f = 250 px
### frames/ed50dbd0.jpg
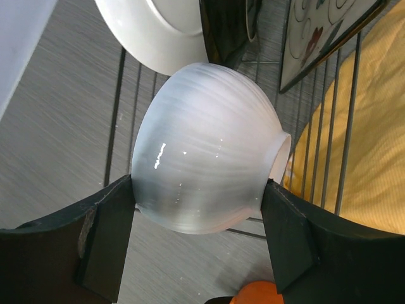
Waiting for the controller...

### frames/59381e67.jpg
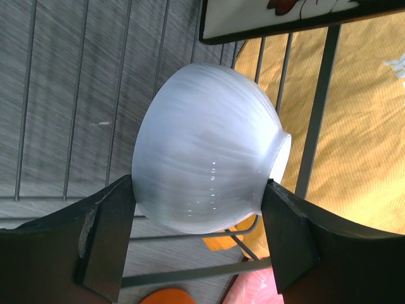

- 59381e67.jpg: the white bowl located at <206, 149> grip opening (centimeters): 9.0
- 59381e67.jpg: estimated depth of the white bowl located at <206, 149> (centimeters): 12.0
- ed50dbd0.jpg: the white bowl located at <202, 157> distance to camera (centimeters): 12.0
